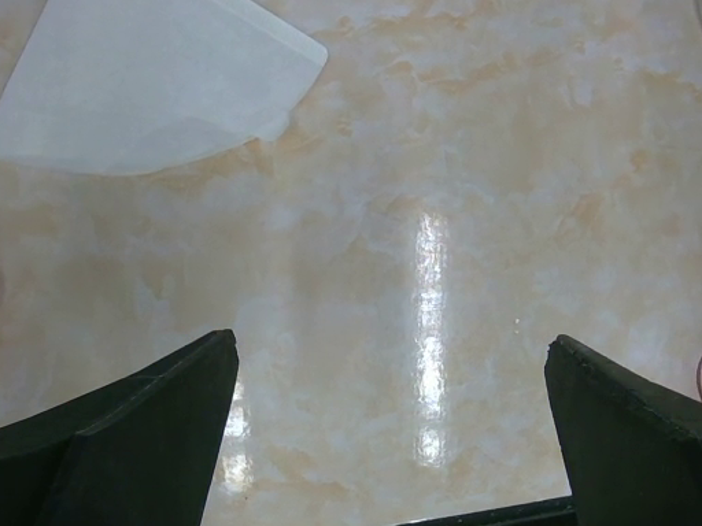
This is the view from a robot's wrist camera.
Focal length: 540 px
How far is the surface at x=497, y=388 from me, looking through this camera? Use centimetres.
Roughly 30.4 cm.
What's the z-distance of the surface at x=601, y=351 from the camera? Use centimetres.
Roughly 31.9 cm.
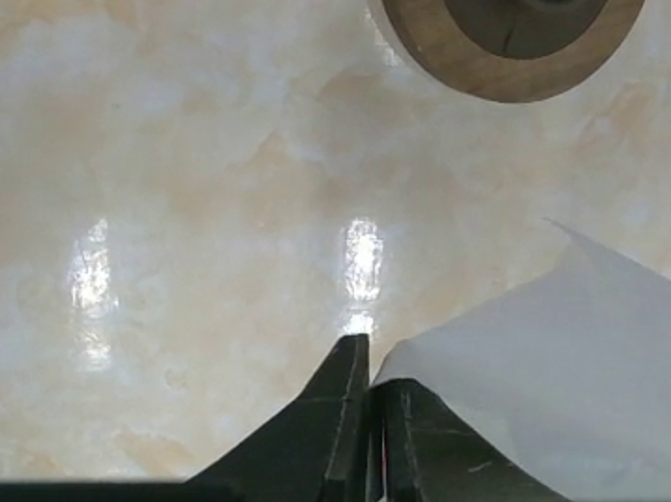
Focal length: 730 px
How far is the surface at x=90, y=358 from me, looking through this camera? Use centimetres.
Roughly 24.6 cm.
What's the z-distance of the surface at x=319, y=148 from the camera? Use centimetres.
Roughly 24.7 cm.
